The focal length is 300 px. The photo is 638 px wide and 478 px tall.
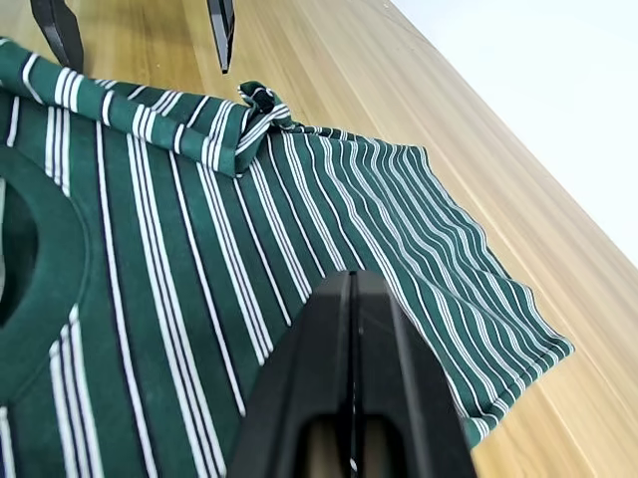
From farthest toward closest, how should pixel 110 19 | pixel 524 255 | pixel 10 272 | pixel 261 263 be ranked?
pixel 524 255 → pixel 110 19 → pixel 261 263 → pixel 10 272

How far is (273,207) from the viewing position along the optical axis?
0.218 metres

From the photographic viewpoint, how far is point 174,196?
7.17 inches

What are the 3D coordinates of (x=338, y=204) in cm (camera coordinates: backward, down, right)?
(-26.0, -4.4, 1.1)

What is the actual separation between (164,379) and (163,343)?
1.6 cm

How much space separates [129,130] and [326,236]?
0.476ft

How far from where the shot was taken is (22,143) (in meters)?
0.157

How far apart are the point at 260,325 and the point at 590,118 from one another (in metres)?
0.790

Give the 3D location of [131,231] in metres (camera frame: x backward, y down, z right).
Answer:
(-0.158, -0.012, -0.102)

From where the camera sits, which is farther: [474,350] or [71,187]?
[474,350]

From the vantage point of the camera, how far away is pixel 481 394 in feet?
0.731

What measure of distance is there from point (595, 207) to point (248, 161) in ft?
2.366

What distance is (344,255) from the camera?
23.0 centimetres

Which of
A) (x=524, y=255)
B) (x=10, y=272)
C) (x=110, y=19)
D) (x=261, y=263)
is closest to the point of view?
(x=10, y=272)

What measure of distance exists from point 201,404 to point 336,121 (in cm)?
31.5

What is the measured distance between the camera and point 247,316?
6.40 inches

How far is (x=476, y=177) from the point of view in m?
0.480

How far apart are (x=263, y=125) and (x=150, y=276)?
0.154m

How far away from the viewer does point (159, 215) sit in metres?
0.170

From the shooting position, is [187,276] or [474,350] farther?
[474,350]

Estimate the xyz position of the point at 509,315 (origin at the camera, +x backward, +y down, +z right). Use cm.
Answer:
(-30.3, 6.0, 18.4)

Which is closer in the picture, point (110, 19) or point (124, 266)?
point (124, 266)

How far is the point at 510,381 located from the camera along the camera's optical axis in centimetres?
24.2
